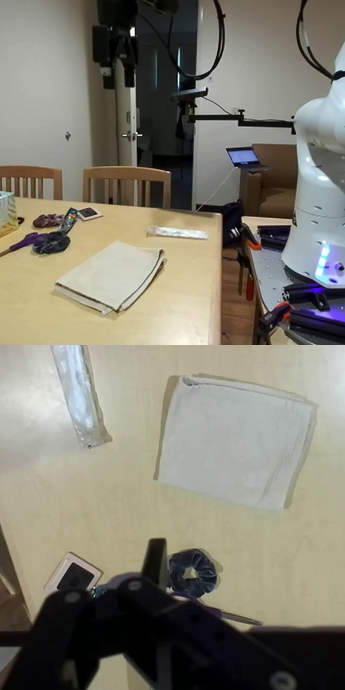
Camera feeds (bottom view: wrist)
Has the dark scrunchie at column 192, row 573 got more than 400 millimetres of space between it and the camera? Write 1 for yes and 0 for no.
1
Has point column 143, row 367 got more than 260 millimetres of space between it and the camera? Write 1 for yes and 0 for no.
1
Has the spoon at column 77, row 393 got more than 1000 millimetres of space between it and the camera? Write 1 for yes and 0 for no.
0
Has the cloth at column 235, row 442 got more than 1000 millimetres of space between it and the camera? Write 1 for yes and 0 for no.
0
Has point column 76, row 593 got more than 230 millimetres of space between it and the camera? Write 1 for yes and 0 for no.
0
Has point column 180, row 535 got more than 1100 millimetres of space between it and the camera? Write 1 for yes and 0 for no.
0
